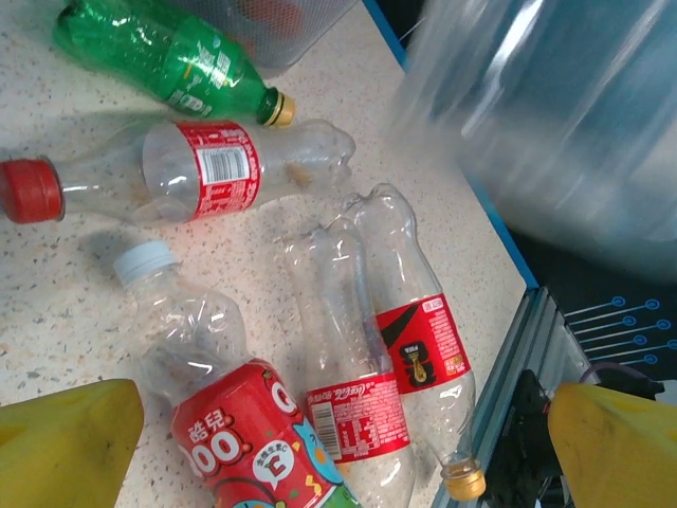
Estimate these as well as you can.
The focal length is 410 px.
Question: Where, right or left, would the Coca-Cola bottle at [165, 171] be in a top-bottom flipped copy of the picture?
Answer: left

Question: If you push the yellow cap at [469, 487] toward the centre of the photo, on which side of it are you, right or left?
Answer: right

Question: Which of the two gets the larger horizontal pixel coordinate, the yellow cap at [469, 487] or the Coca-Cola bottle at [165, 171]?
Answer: the yellow cap

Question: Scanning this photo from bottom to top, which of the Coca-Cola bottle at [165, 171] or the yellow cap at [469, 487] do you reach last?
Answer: the Coca-Cola bottle

